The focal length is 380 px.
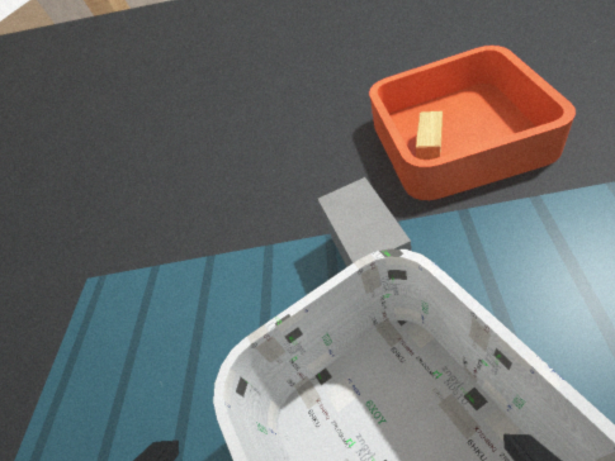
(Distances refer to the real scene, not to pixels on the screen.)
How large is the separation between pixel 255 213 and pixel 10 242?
0.264m

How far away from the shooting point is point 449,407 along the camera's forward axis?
0.626ft

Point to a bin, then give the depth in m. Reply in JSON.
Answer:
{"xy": [416, 442], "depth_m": 0.185}

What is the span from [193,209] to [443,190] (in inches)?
8.55

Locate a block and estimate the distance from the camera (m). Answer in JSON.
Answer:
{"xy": [360, 222], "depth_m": 0.229}

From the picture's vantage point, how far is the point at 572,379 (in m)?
0.186

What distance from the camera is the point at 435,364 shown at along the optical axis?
206 mm

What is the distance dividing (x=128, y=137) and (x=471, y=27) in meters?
0.414

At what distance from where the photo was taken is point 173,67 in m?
0.555

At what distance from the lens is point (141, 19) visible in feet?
2.387

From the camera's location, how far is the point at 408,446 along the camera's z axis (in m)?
0.185

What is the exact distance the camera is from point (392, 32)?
0.456 metres

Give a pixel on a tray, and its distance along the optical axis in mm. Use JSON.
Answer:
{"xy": [472, 117], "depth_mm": 323}

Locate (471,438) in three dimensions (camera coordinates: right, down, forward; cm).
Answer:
(8.1, 10.3, 18.0)

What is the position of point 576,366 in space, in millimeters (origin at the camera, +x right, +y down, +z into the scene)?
(140, 71, 189)

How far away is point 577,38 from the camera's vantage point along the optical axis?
0.356 meters

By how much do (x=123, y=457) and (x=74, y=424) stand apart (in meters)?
0.048
